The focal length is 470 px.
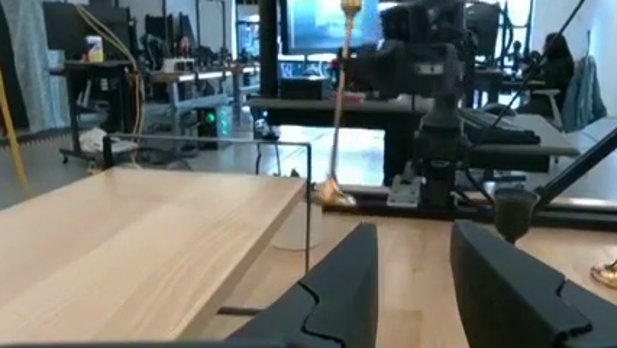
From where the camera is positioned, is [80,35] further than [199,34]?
No

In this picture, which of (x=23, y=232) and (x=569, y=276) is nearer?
(x=23, y=232)

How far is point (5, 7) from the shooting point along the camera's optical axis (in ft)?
14.04

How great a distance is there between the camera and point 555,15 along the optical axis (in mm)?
4270

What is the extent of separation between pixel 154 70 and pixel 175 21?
22.96 inches

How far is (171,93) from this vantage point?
4935 mm

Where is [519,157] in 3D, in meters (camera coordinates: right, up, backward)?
(0.473, 0.037, -1.001)

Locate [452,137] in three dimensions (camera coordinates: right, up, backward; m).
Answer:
(0.229, 0.059, -0.720)

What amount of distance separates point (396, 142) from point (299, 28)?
0.36 m

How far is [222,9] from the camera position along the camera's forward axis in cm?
508.2

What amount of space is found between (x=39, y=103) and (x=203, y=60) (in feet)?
5.09

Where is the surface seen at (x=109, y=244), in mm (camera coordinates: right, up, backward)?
(-119, -42, -302)

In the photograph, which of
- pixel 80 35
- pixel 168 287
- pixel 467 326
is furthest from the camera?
pixel 80 35

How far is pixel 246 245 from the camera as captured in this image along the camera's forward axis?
296 mm

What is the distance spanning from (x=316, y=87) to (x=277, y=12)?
201mm

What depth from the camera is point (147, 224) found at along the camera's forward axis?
0.34 metres

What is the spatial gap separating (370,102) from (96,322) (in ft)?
3.08

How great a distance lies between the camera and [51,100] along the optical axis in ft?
14.63

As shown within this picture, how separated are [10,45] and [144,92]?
1113 mm

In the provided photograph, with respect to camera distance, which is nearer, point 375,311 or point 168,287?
point 375,311

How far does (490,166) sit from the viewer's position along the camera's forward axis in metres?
1.03

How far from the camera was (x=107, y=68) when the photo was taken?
4318 mm

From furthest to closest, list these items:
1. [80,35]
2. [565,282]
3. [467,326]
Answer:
[80,35] → [467,326] → [565,282]
